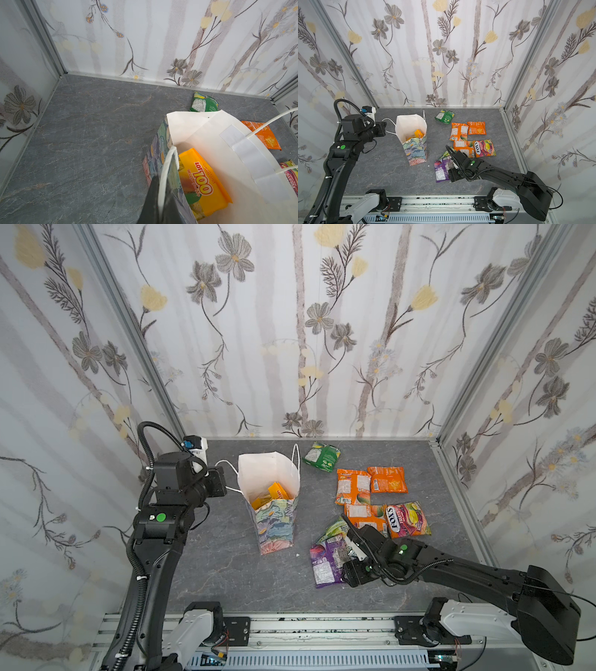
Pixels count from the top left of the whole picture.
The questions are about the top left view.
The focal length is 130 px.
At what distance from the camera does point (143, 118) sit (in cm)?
49.4

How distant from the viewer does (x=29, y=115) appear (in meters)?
0.45

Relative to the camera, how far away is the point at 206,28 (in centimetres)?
44.8

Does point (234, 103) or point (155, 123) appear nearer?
point (155, 123)

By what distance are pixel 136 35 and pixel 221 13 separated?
31.0 cm

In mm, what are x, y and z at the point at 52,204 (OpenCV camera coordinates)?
(-231, 210, 331)

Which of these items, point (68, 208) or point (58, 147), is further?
point (58, 147)

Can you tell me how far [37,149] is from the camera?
1.279 feet

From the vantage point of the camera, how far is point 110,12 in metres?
0.42

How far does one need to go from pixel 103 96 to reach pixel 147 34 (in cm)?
28.1

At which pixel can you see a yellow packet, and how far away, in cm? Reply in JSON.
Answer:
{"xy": [201, 184], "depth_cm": 27.9}

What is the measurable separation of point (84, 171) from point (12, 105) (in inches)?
10.42

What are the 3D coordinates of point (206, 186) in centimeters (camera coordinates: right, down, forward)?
(13.2, 15.8, 27.4)

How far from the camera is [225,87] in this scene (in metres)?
0.67

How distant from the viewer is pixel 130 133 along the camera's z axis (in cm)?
45.3

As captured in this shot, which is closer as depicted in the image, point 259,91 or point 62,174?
point 62,174

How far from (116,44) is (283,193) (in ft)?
1.92

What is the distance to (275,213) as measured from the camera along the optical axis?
168 millimetres
